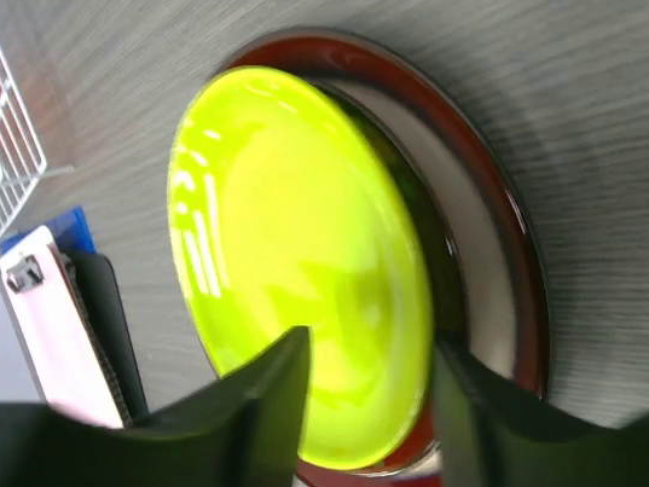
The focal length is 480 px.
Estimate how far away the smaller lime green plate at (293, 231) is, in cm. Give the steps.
Real span ≈ 13.4 cm
Opposite edges: (227, 74), (375, 462)
Span in the image = √((375 - 227)² + (462 - 74)²) = 415 px
Depth = focal length · real span / span in the image = 480 · 13.4 / 415 = 15.5 cm
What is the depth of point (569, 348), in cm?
15.1
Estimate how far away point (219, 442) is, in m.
0.066
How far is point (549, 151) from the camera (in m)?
0.138
